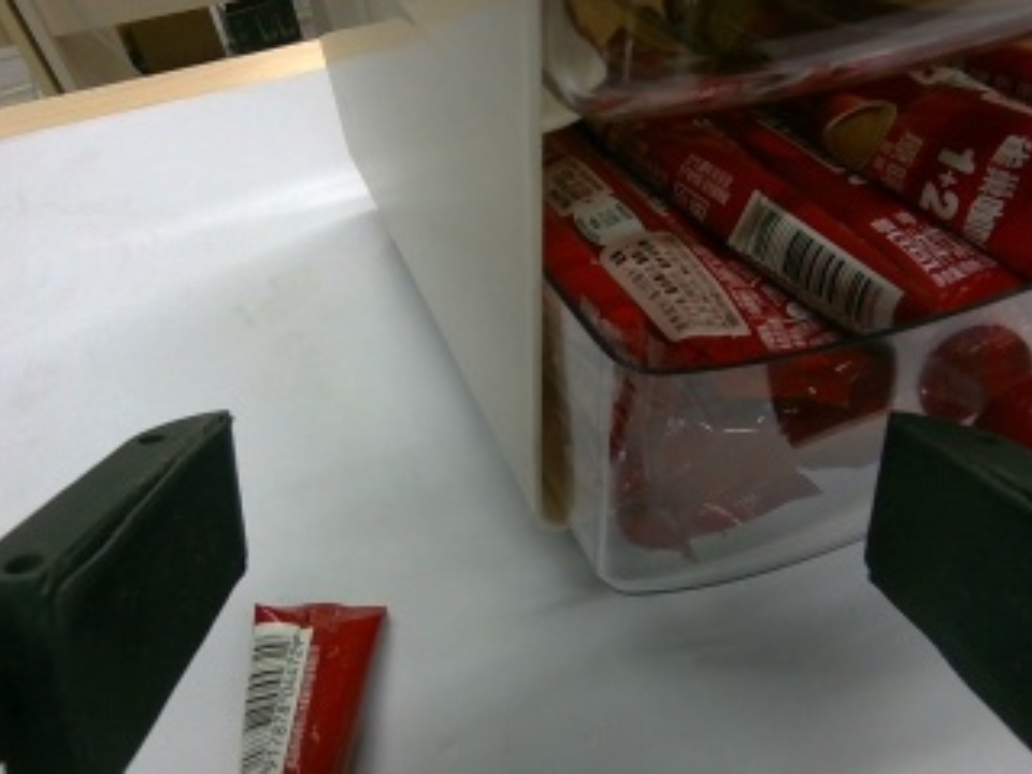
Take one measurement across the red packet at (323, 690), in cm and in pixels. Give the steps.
Real span ≈ 2.1 cm
Edges: (251, 683), (363, 695)
Span in pixels = sqrt((363 - 251)^2 + (695 - 683)^2) = 113 px
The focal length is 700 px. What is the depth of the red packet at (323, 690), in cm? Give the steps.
Depth = focal length * real span / span in pixels = 700 * 2.1 / 113 = 13.0 cm
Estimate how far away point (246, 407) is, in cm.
19.1
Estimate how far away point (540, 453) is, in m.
0.12
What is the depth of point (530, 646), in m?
0.14
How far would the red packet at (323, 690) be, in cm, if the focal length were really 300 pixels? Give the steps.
Depth = focal length * real span / span in pixels = 300 * 2.1 / 113 = 5.6 cm
